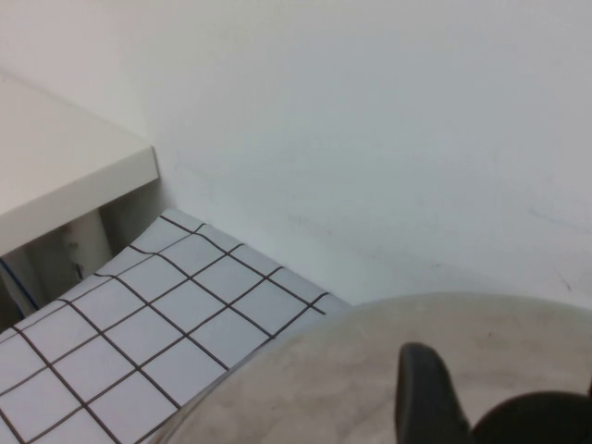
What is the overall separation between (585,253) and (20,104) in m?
0.524

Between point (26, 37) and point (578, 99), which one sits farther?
point (26, 37)

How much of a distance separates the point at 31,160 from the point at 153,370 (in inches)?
8.84

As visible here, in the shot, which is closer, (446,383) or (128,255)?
(446,383)

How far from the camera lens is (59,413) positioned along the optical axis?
343mm

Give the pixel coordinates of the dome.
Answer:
(351, 370)

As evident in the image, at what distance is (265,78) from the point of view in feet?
1.140

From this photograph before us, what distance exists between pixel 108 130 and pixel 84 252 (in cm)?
11.6

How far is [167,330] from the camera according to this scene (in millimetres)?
392

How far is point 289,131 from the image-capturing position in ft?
1.167

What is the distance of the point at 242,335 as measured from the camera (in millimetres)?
384

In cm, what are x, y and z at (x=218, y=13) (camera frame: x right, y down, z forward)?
(-4.7, -13.6, 34.9)

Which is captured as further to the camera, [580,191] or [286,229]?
[286,229]

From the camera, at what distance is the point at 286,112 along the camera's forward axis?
0.349 m

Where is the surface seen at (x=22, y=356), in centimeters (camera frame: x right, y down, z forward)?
(-18.2, 8.2, 38.0)

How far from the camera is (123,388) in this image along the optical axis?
0.355 m

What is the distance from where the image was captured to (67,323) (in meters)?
0.404

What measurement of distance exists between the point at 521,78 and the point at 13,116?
0.475 m
